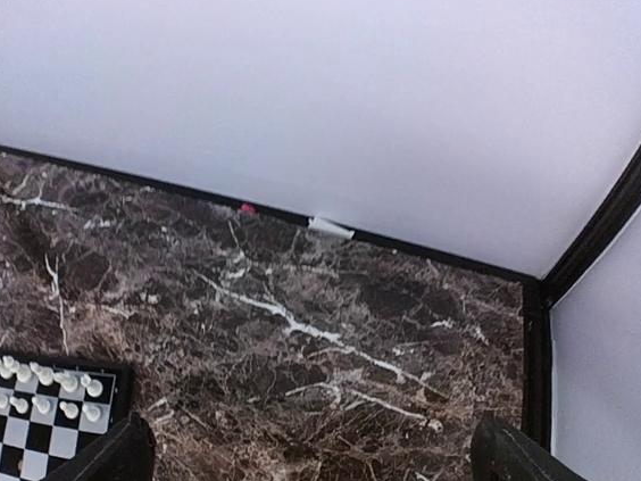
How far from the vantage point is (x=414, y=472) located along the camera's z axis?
328mm

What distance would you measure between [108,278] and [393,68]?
0.415 m

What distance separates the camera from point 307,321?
0.432m

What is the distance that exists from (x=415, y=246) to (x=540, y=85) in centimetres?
27.2

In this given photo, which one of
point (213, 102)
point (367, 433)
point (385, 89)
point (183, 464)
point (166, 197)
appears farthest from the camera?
point (166, 197)

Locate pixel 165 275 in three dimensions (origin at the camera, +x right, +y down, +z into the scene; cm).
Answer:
(-19.1, 4.3, 45.3)

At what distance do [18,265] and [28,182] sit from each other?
192mm

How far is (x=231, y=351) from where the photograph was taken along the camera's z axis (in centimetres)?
39.9

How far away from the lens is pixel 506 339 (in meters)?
0.432

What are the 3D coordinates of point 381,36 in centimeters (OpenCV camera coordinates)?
(6.1, -20.1, 34.9)

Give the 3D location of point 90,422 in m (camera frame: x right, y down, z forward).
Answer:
(-0.228, 0.180, 0.311)

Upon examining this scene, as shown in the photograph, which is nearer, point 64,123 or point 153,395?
point 153,395

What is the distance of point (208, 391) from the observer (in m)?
0.367

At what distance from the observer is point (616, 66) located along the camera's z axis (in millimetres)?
285

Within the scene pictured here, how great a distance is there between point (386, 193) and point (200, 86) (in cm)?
27.2

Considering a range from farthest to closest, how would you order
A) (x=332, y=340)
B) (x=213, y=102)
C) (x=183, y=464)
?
(x=213, y=102) > (x=332, y=340) > (x=183, y=464)

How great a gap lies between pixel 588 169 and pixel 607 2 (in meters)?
0.196

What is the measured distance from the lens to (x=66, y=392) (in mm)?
326

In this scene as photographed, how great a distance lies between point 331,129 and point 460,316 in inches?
10.76

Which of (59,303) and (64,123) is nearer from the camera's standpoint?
(59,303)

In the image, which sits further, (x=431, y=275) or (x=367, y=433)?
(x=431, y=275)

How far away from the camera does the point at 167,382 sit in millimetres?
368

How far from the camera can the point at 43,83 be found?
1.610 ft
